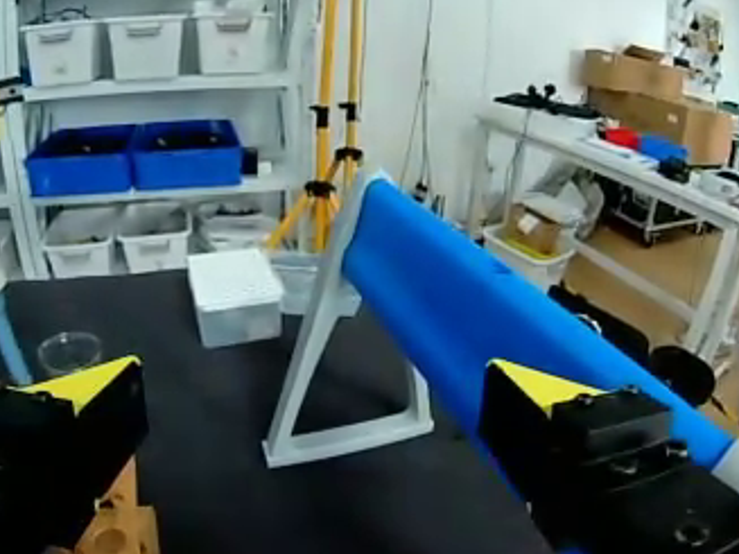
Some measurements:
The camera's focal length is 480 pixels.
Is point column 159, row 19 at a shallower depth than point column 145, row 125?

yes

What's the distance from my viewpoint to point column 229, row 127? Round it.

Looks like 2.0 metres.

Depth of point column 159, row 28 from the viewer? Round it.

It's about 1.3 metres away.

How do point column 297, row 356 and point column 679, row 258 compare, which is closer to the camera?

The nearer one is point column 297, row 356.

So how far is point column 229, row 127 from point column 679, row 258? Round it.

Roughly 2.8 metres in a straight line.

